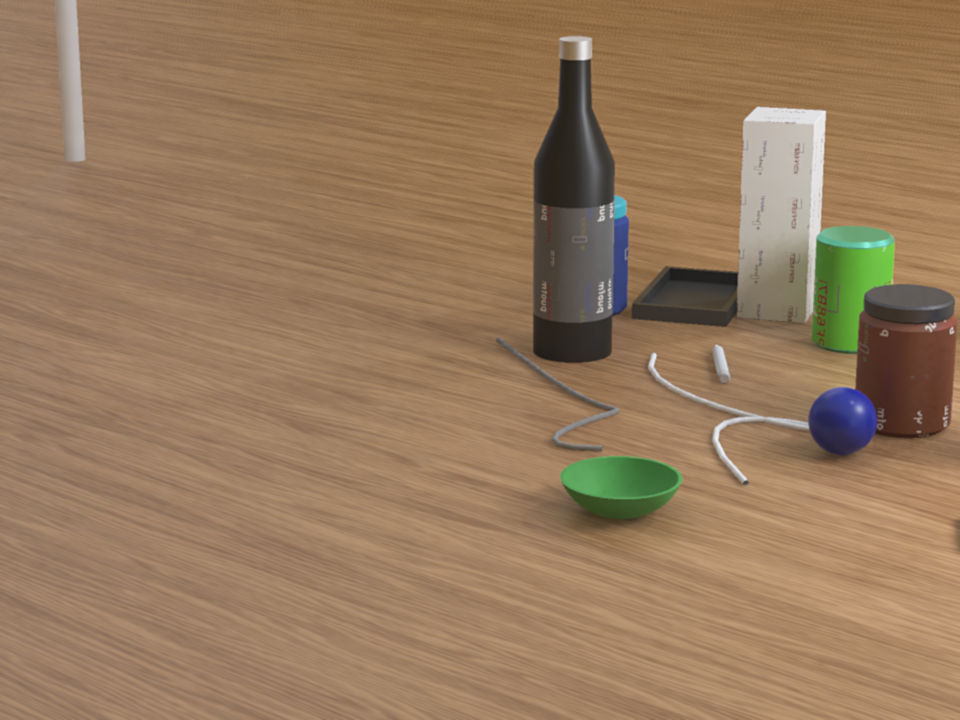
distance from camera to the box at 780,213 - 216 cm
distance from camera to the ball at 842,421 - 179 cm
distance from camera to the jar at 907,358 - 183 cm
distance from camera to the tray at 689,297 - 227 cm
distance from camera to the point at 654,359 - 206 cm
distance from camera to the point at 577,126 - 201 cm
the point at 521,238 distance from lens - 252 cm
